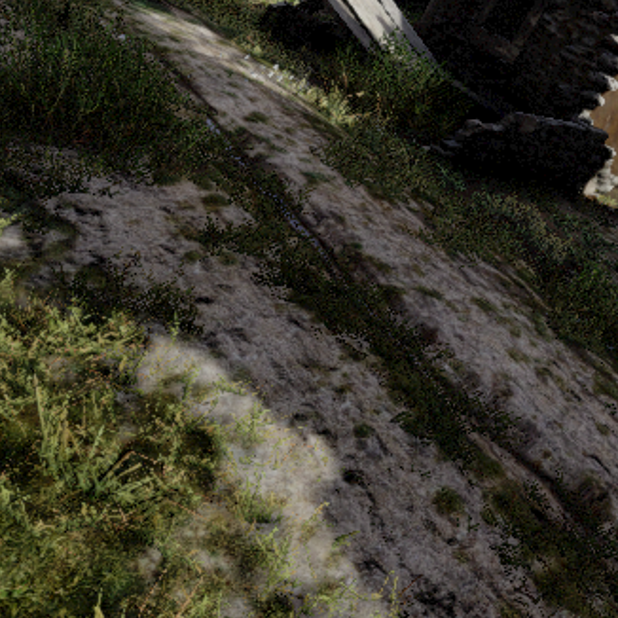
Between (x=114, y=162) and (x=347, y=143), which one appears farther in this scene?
(x=347, y=143)

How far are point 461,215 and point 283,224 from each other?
6.31 ft

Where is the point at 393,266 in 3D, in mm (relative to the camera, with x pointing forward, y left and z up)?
(4166, -595, 308)

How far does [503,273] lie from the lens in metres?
4.72

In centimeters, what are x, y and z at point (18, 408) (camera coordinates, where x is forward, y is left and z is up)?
(229, 103, -34)

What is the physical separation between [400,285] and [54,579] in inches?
105

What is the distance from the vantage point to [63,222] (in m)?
3.11

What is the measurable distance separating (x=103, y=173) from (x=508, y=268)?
3208 millimetres

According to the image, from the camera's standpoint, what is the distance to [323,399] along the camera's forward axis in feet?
9.27

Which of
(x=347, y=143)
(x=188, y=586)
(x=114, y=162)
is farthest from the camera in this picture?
(x=347, y=143)

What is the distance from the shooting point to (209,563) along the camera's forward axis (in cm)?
207

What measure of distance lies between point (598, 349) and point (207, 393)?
302cm

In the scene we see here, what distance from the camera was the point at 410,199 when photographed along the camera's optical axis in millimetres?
5161

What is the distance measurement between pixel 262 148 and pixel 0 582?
3684 millimetres

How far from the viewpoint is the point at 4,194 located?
306cm

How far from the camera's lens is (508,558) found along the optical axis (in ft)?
8.04

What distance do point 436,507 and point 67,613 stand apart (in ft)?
4.67

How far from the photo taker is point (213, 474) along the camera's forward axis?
7.58 ft

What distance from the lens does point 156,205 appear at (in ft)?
11.6

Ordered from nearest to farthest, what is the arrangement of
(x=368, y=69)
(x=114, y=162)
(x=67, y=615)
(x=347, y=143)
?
1. (x=67, y=615)
2. (x=114, y=162)
3. (x=347, y=143)
4. (x=368, y=69)

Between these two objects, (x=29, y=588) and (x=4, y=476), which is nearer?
(x=29, y=588)

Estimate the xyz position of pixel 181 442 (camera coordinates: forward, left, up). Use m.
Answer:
(2.34, 0.47, -0.49)

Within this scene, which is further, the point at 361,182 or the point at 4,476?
the point at 361,182
